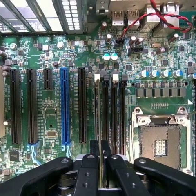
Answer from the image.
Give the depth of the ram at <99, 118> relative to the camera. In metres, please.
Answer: 0.194 metres
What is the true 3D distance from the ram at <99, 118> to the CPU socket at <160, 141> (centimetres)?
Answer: 8.1 centimetres
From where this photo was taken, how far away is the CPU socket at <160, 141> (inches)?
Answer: 8.0 inches
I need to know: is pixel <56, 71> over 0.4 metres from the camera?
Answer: no
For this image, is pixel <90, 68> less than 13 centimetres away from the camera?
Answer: no
